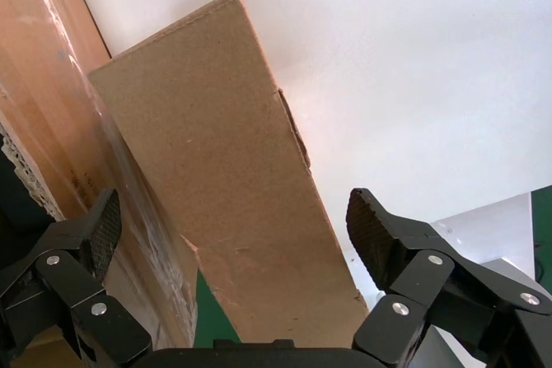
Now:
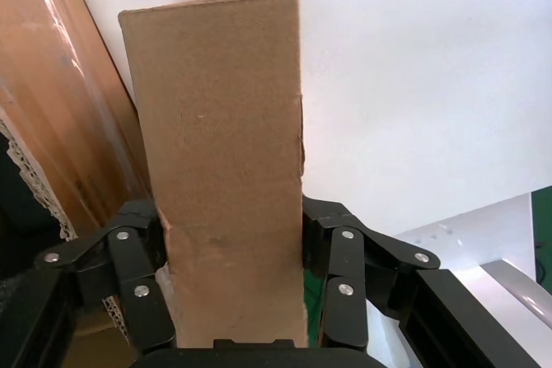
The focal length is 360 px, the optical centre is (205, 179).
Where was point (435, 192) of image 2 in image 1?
[436, 191]
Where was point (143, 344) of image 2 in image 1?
on the gripper
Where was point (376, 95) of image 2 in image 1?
[377, 93]
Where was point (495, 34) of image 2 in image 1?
[499, 32]
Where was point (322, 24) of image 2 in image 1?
[324, 21]
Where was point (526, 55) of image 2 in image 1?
[530, 53]
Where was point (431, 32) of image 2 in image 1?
[434, 30]
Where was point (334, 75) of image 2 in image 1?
[336, 73]
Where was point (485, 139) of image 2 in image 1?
[487, 138]
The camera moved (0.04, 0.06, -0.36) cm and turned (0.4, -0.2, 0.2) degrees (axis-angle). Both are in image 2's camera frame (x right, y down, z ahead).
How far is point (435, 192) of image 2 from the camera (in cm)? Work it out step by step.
Same point in image 1: (436, 191)
Lens distortion: small
Corrected for the turn = (436, 191) rotated by (-0.4, 0.2, -0.2) degrees = (438, 193)
Disparity in x = 438 − 435 = 3 px, too small to triangulate
Depth by eye ≈ 38.1 cm
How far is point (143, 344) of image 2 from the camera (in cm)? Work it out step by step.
Same point in image 1: it moves with the camera, so can't triangulate
Depth by eye ≈ 7.8 cm
